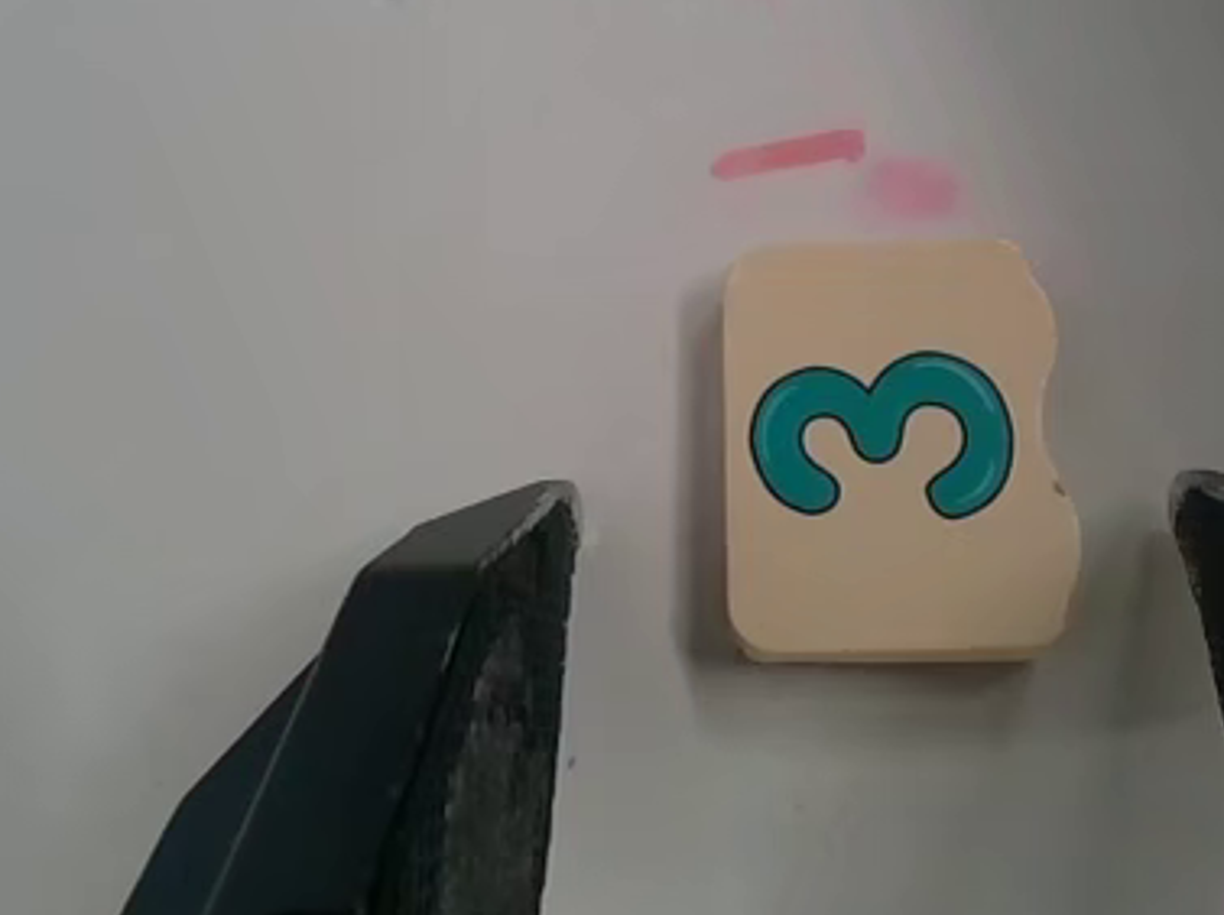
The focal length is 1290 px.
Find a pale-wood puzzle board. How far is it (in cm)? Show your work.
Position in the image: (900, 536)
Endpoints: (897, 246), (906, 661)
Size in pixels = sqrt((906 - 897)^2 + (661 - 246)^2) = 415 px
Real size: about 3.5 cm
Depth = focal length * real size / size in pixels = 1290 * 3.5 / 415 = 10.9 cm
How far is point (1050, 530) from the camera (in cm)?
10.1
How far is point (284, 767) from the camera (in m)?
0.06
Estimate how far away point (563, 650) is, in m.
0.10
